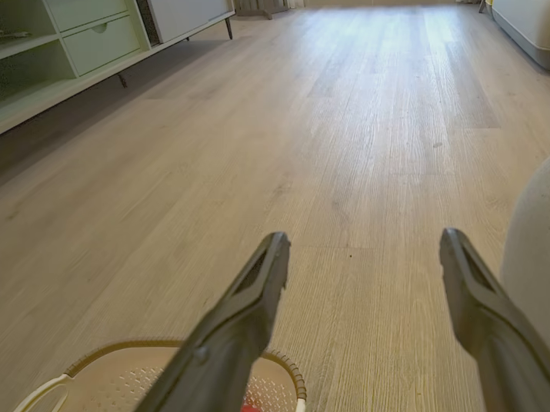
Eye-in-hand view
Input: The spot at column 139, row 88 vs the spot at column 391, row 316: is the first one nearer the camera?
[A] Yes
[B] No
Output: B
Input: Tell me the distance between the camera and the spot at column 235, row 124.
[A] 3.0 meters
[B] 1.5 meters
Output: B
Input: how far away is the spot at column 15, row 237 from the camera in this shot
[A] 0.5 meters
[B] 1.1 meters
[C] 2.2 meters
Output: B
Input: How far does the spot at column 519, row 11 lie from the point of view of this shot?
[A] 1.6 meters
[B] 0.9 meters
Output: A
Input: How far away from the viewer does the spot at column 505, row 28 sit?
[A] 3.5 meters
[B] 1.9 meters
[C] 1.0 meters
Output: B
